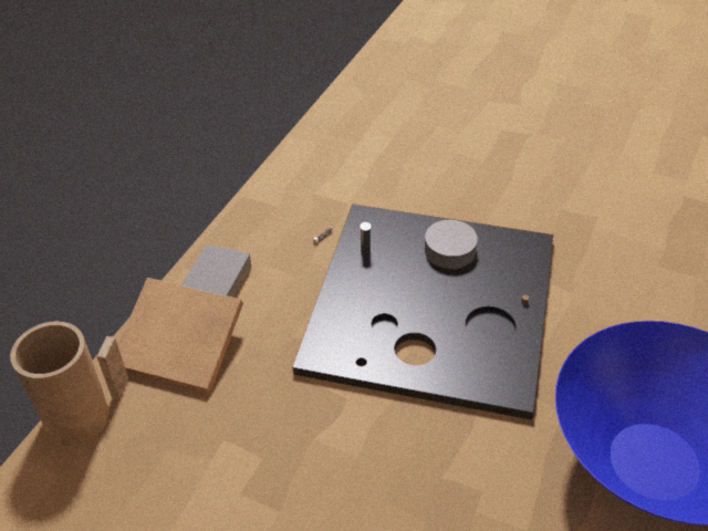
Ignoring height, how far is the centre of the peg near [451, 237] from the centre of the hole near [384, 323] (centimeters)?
Approx. 11.3 centimetres.

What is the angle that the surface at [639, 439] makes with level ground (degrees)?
Approx. 0 deg.

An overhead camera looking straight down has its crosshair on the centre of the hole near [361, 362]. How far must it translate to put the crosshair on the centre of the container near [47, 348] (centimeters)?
Approx. 24.1 centimetres.

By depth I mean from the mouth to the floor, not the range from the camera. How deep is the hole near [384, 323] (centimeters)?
Approx. 0.7 centimetres.

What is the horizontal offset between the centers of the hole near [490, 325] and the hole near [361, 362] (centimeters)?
Approx. 12.2 centimetres.

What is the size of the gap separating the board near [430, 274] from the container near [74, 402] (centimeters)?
Approx. 15.6 centimetres.

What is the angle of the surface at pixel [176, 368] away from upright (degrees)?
Approx. 72 deg.

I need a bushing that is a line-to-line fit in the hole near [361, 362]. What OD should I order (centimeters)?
Approx. 1.0 centimetres.

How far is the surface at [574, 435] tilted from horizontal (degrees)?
Approx. 53 deg.

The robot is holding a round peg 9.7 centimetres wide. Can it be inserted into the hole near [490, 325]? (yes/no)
No.

